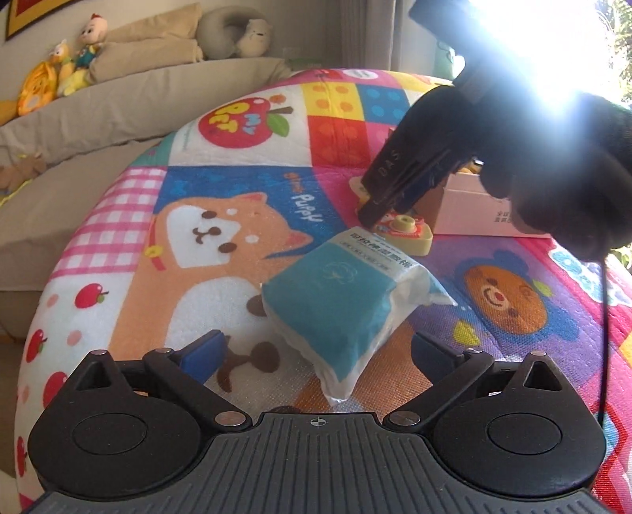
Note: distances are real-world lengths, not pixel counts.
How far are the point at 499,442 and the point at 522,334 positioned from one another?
0.597 feet

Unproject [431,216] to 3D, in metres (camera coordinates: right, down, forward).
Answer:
(0.121, -0.046, 0.291)

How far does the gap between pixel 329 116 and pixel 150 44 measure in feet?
3.18

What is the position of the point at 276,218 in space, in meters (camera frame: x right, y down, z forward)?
(-0.041, -0.043, 0.300)

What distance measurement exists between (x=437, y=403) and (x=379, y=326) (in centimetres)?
8.0

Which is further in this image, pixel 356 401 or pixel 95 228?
pixel 95 228

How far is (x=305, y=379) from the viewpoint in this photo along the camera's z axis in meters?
0.16

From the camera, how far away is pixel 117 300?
189 millimetres

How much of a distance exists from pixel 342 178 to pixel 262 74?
817 mm

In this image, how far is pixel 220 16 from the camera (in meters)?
0.84

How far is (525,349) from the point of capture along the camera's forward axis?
0.17m

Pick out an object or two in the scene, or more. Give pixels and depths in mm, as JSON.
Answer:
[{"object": "teal-and-white plastic tissue pack", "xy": [340, 293], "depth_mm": 152}]

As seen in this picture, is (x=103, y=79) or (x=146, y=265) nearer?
(x=146, y=265)

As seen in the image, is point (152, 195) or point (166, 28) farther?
point (166, 28)

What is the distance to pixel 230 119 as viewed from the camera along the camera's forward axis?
0.40 meters

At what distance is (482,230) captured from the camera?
0.29 metres

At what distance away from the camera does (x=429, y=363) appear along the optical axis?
0.377ft

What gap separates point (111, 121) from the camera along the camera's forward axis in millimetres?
841
